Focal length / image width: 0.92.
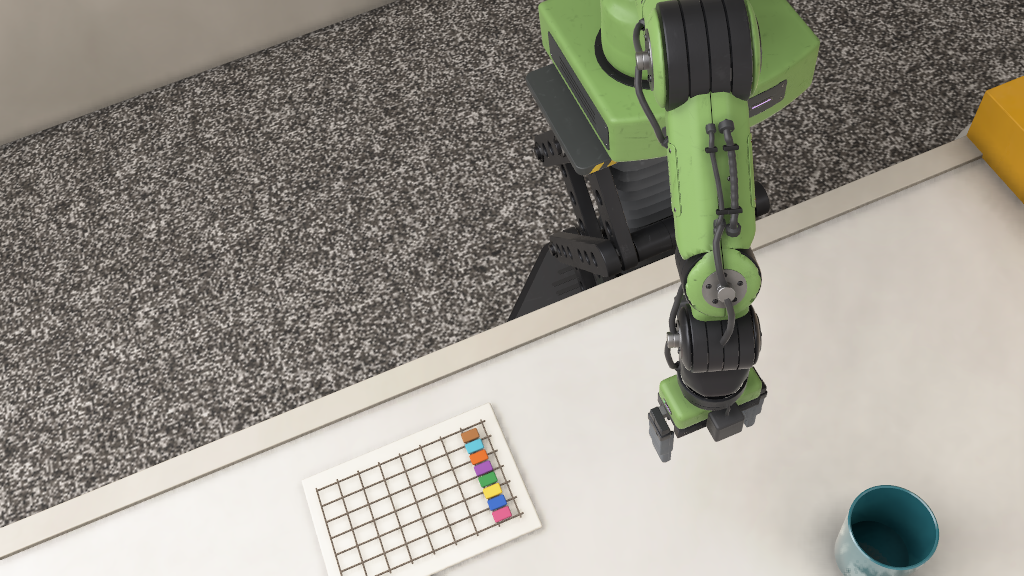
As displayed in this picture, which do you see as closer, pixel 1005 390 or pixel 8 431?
pixel 1005 390

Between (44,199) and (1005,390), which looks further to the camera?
(44,199)

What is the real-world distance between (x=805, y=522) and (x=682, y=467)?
154mm

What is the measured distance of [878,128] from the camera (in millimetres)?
2307

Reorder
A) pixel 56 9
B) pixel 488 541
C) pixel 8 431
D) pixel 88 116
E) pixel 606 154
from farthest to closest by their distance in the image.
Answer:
pixel 88 116 → pixel 56 9 → pixel 8 431 → pixel 606 154 → pixel 488 541

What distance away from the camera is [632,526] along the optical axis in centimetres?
112.5

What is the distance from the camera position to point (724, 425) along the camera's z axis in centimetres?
94.7

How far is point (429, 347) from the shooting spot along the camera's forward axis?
2.138 metres

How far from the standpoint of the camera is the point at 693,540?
3.635 ft

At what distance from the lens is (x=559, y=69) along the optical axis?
126.1cm

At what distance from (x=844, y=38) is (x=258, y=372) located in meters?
1.707

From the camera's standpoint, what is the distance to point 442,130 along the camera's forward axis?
2.473 m

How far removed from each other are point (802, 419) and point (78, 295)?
6.071 ft

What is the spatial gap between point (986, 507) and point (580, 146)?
0.646 meters

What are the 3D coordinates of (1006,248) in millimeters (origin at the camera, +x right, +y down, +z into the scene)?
(659, -53, 1259)

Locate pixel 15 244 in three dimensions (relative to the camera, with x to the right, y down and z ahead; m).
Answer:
(-1.285, -0.113, 2.444)

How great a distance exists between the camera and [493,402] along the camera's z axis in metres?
1.232

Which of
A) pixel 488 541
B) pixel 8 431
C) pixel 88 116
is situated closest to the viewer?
pixel 488 541

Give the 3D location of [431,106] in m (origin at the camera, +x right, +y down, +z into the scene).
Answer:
(-0.215, -0.485, 2.522)

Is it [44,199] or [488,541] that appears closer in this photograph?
[488,541]

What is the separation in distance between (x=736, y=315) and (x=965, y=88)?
6.006 ft

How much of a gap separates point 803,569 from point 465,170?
59.97 inches

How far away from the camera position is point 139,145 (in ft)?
8.451
